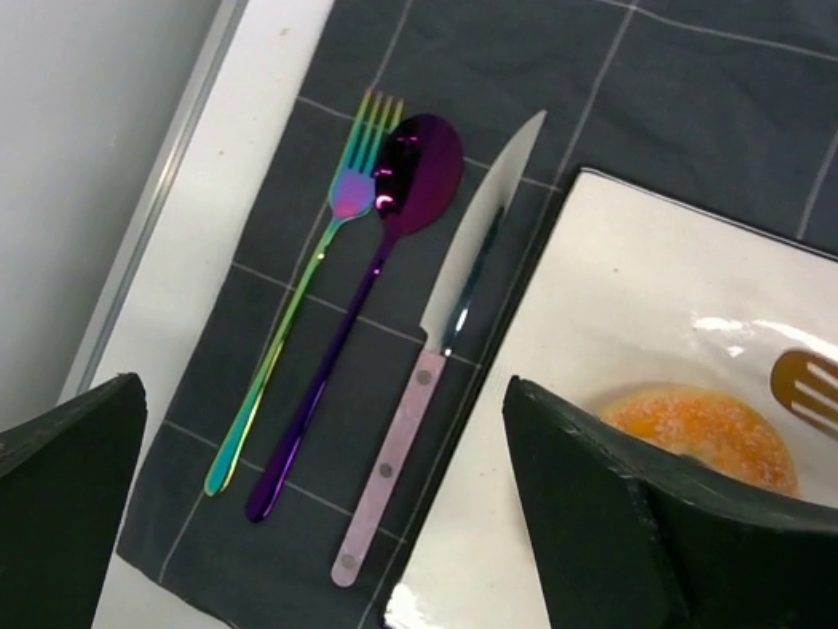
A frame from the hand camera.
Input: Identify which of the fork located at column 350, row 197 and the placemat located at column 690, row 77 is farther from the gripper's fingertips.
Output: the placemat
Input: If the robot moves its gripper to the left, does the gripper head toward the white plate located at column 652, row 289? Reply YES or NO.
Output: NO
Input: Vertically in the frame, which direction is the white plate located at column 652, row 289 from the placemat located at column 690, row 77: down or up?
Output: down
